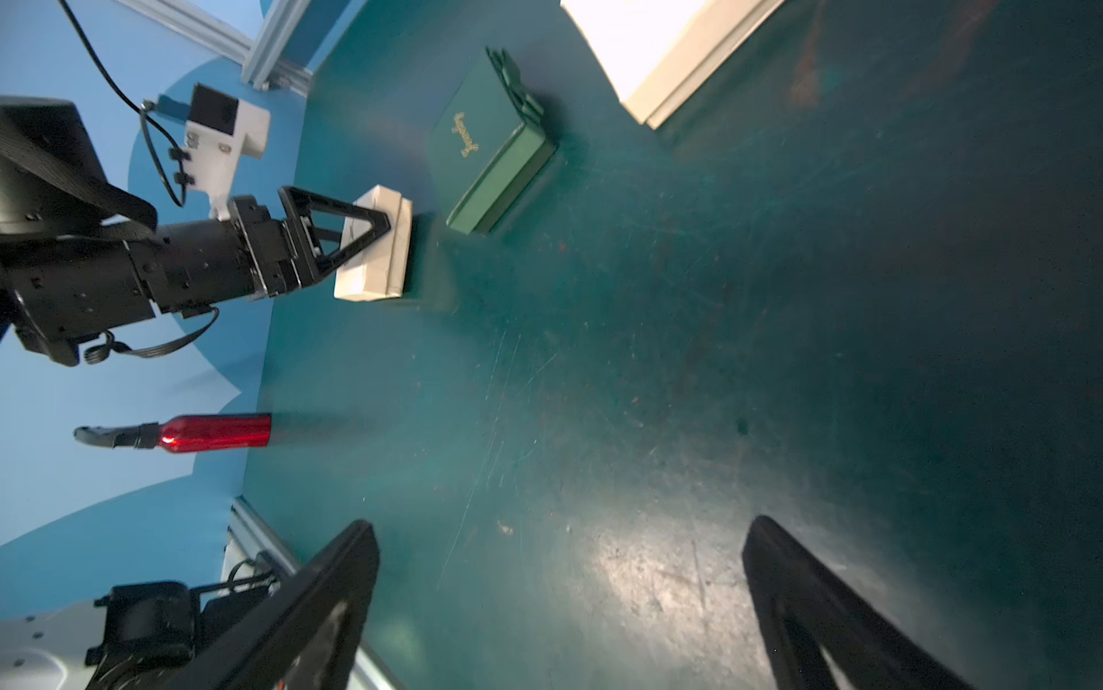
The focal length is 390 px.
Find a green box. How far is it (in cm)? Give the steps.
Position in the image: (488, 145)
Edges: (439, 201), (527, 92)
Size in pixels = √((527 − 439)² + (201 − 92)²) = 140 px
Actual size ≈ 8.8 cm
Depth = focal length × actual size / size in pixels = 390 × 8.8 / 140 = 24.5 cm
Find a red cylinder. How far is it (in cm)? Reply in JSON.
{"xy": [193, 432], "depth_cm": 50.9}
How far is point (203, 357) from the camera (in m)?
0.63
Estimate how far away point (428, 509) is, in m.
0.29
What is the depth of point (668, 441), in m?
0.18
